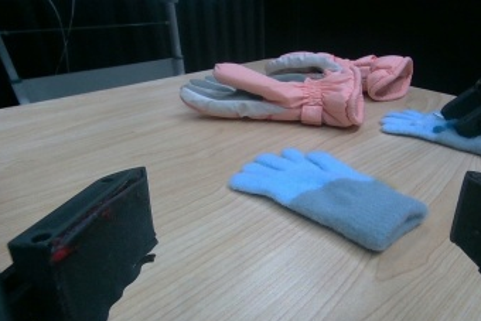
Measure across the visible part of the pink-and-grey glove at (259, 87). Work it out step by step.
Real size ≈ 20.2 cm
Edge pixels: (190, 82), (361, 96)
Size in the image = √((361 - 190)² + (96 - 82)²) = 172 px
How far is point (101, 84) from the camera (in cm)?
151.7
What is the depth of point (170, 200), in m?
0.224
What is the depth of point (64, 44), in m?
1.383
